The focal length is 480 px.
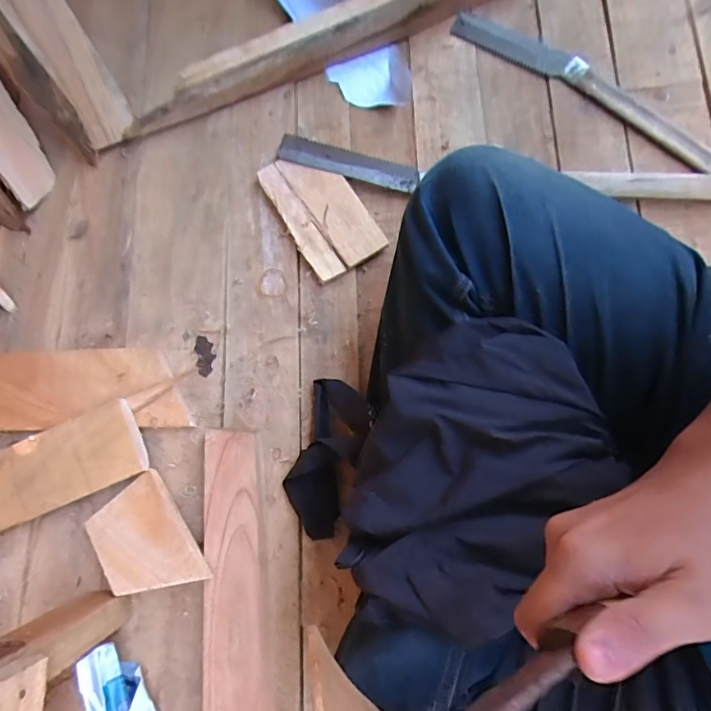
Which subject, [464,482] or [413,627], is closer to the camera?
[413,627]

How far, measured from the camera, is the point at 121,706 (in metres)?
0.461

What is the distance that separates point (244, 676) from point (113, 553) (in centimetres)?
18.6

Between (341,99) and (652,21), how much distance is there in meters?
0.442

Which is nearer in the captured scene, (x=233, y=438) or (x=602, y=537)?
(x=602, y=537)

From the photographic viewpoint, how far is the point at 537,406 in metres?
0.371

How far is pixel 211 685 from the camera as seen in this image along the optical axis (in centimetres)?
47.2

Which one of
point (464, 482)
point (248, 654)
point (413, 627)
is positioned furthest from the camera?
point (248, 654)

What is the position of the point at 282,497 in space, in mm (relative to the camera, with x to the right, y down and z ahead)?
(-84, 161, 546)

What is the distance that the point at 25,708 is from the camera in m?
0.347

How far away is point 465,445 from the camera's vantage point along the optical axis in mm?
363

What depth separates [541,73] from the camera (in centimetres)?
66.9

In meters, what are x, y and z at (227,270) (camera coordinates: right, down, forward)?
(-0.163, -0.109, 0.613)

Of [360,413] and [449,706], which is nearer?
[449,706]

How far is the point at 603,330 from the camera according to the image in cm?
37.4

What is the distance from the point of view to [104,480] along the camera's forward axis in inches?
20.86

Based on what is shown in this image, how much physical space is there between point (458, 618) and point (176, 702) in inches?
14.35

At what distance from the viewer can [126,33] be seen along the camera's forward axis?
0.712 metres

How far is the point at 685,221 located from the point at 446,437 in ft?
1.541

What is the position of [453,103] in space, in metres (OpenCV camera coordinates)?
(0.133, -0.340, 0.647)

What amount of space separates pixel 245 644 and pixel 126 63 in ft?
2.707

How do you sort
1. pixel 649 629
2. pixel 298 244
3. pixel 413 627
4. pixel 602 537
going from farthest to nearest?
pixel 298 244 > pixel 413 627 > pixel 602 537 > pixel 649 629
